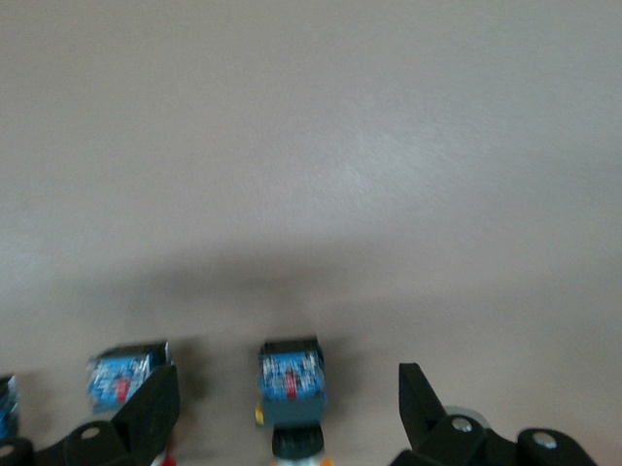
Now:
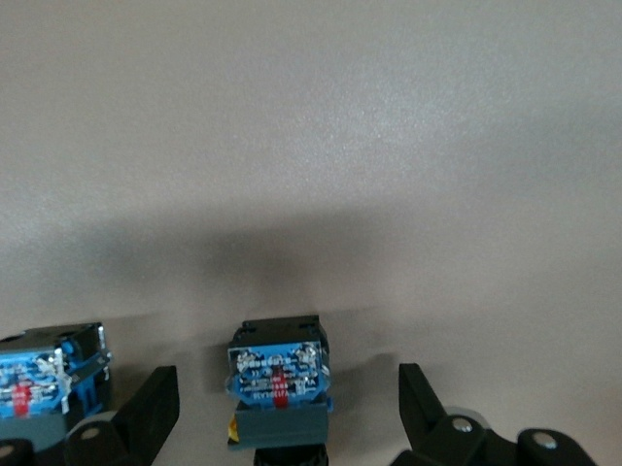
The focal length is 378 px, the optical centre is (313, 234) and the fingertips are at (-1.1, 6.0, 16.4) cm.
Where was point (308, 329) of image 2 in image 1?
[309, 343]
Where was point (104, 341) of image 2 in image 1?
[168, 353]
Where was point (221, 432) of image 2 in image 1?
[252, 417]
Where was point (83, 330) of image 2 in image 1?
[158, 344]
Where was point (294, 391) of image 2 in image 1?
[300, 389]
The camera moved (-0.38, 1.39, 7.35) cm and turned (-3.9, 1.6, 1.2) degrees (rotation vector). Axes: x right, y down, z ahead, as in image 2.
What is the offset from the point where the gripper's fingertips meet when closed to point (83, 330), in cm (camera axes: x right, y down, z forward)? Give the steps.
Same point in image 1: (158, 344)
Lens distortion: small
Without the rotation = (158, 344) rotated by (3.9, -1.6, -1.2) degrees = (150, 321)
Parallax in x = 150 - 83 = 67 px
Pixels from centre = 150 - 313 = -163 px
Depth = (focal length · move right - pixels from centre · move ahead) / parallax = (378 · (-0.38) - (-163) · 7.35) / 67 = (-143.64 - (-1198.05)) / 67 = 1054.41 / 67 = 15.7 cm
Right of the camera ≈ -9.7 cm
Down from the camera ≈ 4.1 cm
Offset = (right, down, depth) - fingertips = (-9.7, 4.1, 15.7) - (-1.1, 6.0, 16.4) = (-8.6, -1.9, -0.7) cm
Between the fingers? no
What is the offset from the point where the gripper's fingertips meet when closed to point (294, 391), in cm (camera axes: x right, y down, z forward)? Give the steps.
Same point in image 1: (300, 389)
Lens distortion: small
Without the rotation = (300, 389) rotated by (3.9, -1.6, -1.2) degrees = (293, 360)
Parallax in y = 360 - 391 = -31 px
Pixels from centre = 360 - 234 = 126 px
Depth = (focal length · move down - pixels from centre · move ahead) / parallax = (378 · 1.39 - 126 · 7.35) / (-31) = (525.42 - 926.1) / (-31) = -400.68 / (-31) = 12.9 cm
Right of the camera = (x - centre x) · depth / focal length = (294 - 313) · 12.9 / 378 = -0.6 cm
Down from the camera = (y - centre y) · depth / focal length = (391 - 234) · 12.9 / 378 = 5.4 cm
Offset = (right, down, depth) - fingertips = (-0.6, 5.4, 12.9) - (-1.1, 6.0, 16.4) = (0.5, -0.6, -3.5) cm
Between the fingers? maybe
